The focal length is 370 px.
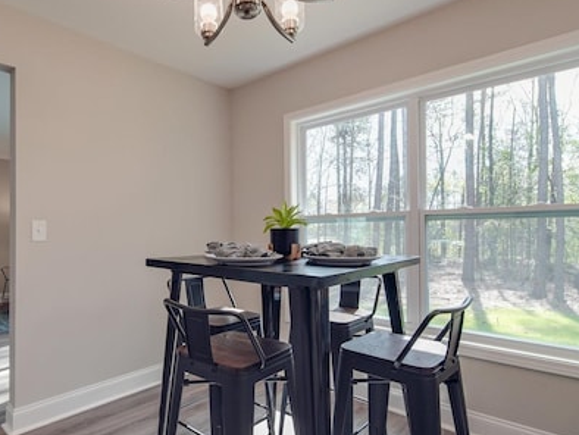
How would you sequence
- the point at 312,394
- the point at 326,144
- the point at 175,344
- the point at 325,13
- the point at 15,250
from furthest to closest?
the point at 326,144 → the point at 325,13 → the point at 15,250 → the point at 175,344 → the point at 312,394

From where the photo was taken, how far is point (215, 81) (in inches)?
134

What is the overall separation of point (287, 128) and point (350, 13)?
3.28 ft

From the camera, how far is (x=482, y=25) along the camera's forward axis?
2375 mm

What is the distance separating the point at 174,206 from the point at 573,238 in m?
2.62

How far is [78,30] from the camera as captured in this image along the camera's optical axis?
241 cm

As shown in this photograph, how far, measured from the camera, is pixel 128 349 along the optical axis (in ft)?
8.78

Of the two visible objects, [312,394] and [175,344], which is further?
[175,344]

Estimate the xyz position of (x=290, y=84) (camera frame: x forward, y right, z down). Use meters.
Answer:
(3.22, -0.03, -1.12)

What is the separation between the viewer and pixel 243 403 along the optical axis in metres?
1.13

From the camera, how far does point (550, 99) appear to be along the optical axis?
7.54ft

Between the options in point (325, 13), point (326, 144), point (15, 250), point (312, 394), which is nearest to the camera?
point (312, 394)

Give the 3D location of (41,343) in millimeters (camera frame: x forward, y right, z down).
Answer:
(2158, -1585, 801)

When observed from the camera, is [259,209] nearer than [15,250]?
No

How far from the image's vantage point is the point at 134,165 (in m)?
2.76

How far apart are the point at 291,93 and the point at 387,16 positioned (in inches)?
36.6

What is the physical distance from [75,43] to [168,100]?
2.61 feet

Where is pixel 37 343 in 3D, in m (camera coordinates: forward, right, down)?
(2.14, -1.60, 0.79)

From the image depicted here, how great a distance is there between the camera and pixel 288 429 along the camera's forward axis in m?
2.29

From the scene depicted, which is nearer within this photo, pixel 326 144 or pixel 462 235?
pixel 462 235

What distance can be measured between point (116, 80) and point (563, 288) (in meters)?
3.10

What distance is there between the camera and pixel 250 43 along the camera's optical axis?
2754 millimetres

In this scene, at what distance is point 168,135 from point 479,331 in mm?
2621
